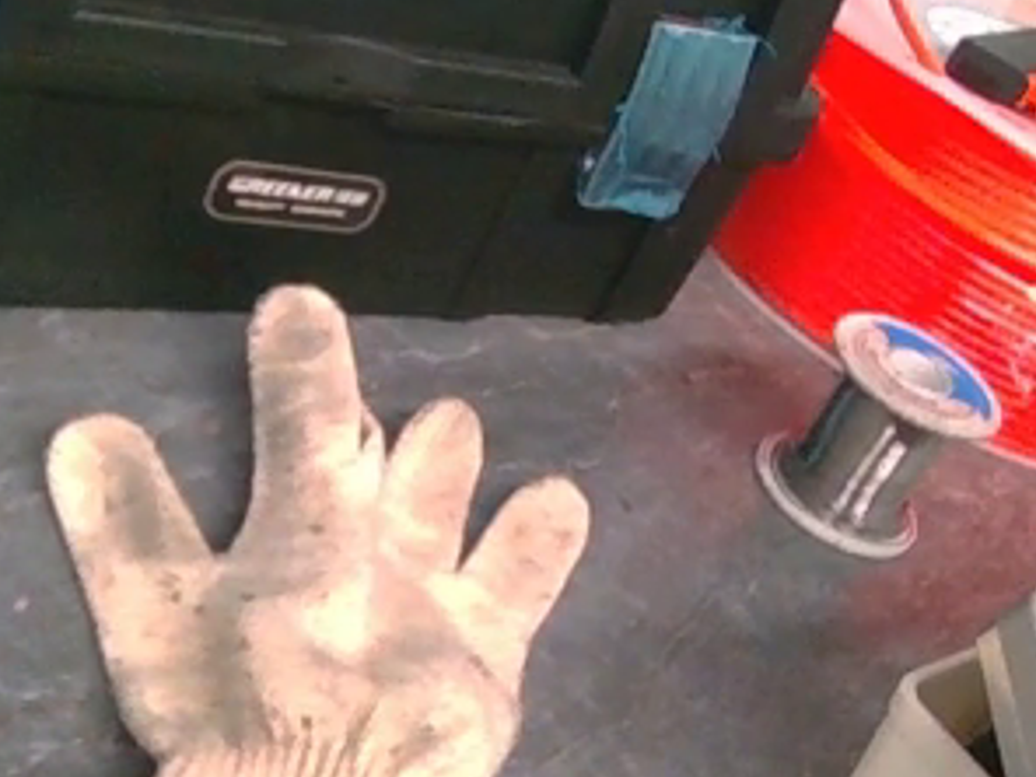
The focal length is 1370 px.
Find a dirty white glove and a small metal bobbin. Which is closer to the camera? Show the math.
Dirty white glove: at (313, 670), depth: about 31.9 cm
Small metal bobbin: at (873, 460), depth: about 48.1 cm
Comparison: 31.9 < 48.1
Closer: dirty white glove
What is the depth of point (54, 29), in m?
0.37
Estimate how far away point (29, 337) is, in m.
0.43
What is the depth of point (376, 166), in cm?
45.4
